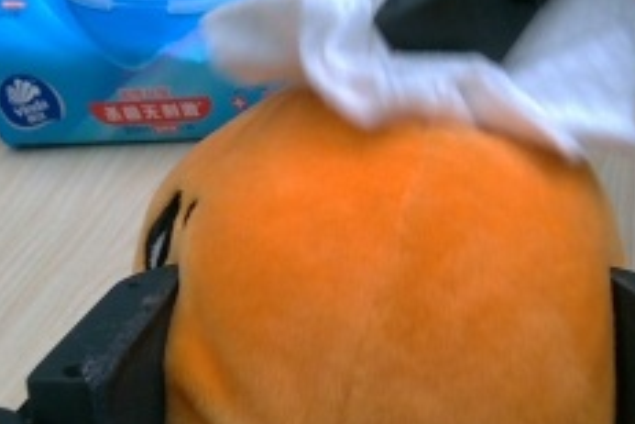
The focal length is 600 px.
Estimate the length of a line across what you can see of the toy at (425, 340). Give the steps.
Real span ≈ 6.0 cm
Edges: (169, 340), (611, 340)
Span in pixels = 611 − 169 = 442 px
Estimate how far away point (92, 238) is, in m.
0.267
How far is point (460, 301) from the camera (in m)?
0.072
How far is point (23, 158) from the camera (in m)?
0.315
